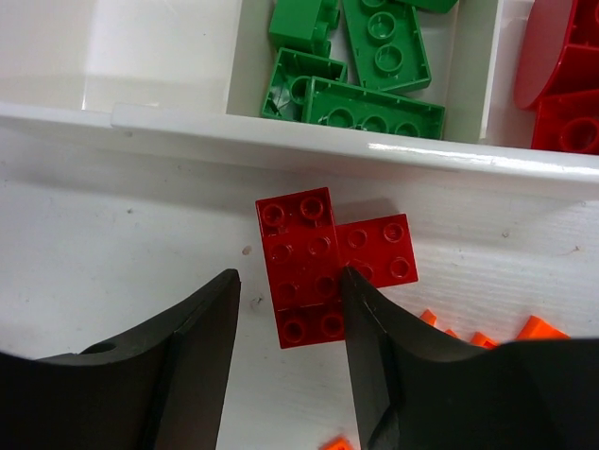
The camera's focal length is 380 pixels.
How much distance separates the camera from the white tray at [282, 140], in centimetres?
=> About 9.9 centimetres from the camera.
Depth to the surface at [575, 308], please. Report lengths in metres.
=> 0.173 metres or so.
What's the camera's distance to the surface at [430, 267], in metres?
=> About 0.183 metres from the camera.
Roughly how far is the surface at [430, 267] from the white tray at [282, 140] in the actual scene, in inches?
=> It's about 4.6 inches.
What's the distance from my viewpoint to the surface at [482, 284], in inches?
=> Around 7.1 inches.
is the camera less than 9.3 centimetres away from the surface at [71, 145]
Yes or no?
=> no
